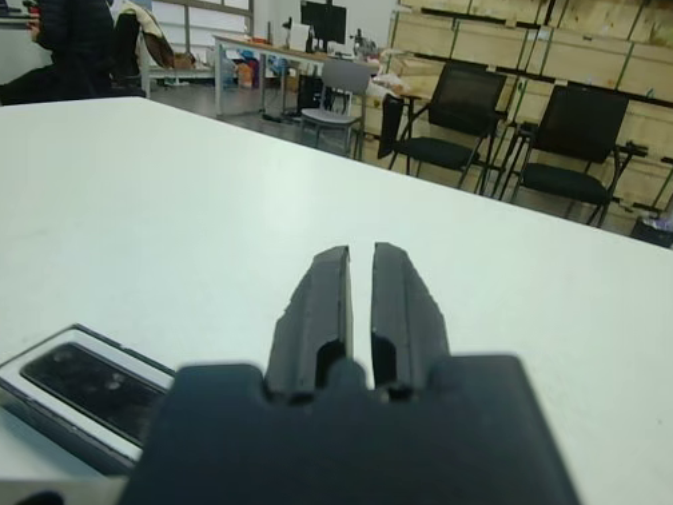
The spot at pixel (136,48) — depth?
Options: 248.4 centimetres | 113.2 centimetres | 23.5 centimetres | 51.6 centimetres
248.4 centimetres
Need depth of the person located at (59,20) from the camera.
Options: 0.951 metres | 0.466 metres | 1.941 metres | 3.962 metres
1.941 metres
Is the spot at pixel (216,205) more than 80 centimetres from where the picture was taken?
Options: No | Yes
No
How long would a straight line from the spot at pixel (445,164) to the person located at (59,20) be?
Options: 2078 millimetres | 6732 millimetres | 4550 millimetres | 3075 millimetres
2078 millimetres
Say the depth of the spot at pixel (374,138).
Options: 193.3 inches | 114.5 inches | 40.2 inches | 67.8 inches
114.5 inches
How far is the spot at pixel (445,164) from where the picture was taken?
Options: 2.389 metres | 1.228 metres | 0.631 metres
2.389 metres
